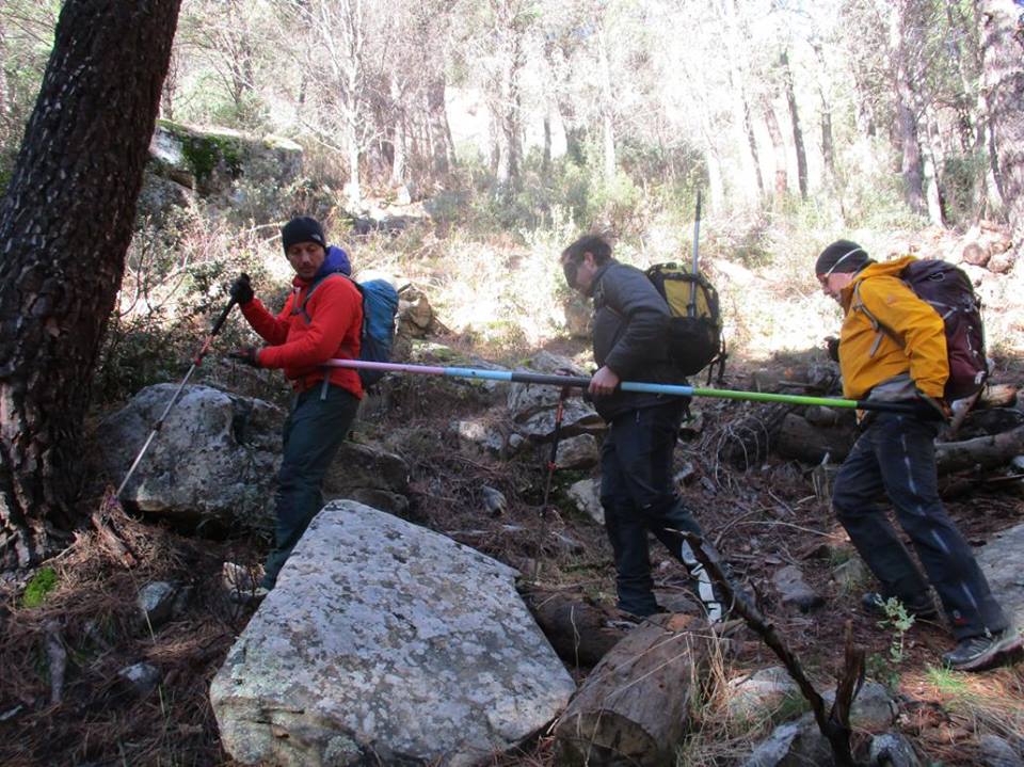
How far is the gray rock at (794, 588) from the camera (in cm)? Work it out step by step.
Opposite edges: (777, 568), (811, 610)
Real size ≈ 32.9 cm
Size in the image = √((811 - 777)² + (610 - 568)²) = 54 px
Focal length ≈ 740 px
Depth = focal length · real size / size in the image = 740 · 32.9 / 54 = 450.9 cm
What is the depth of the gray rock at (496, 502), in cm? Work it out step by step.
Opposite edges: (493, 487), (493, 516)
Real size ≈ 22.4 cm
Size in the image = 516 - 487 = 29 px
Depth = focal length · real size / size in the image = 740 · 22.4 / 29 = 571.6 cm
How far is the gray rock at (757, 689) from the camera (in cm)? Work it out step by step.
Opposite edges: (726, 709), (797, 685)
Real size ≈ 27.4 cm
Size in the image = √((797 - 726)² + (709 - 685)²) = 75 px
Depth = focal length · real size / size in the image = 740 · 27.4 / 75 = 270.3 cm
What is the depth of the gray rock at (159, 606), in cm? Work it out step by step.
Opposite edges: (155, 581), (154, 626)
Real size ≈ 22.7 cm
Size in the image = √((155 - 154)² + (626 - 581)²) = 45 px
Depth = focal length · real size / size in the image = 740 · 22.7 / 45 = 373.3 cm
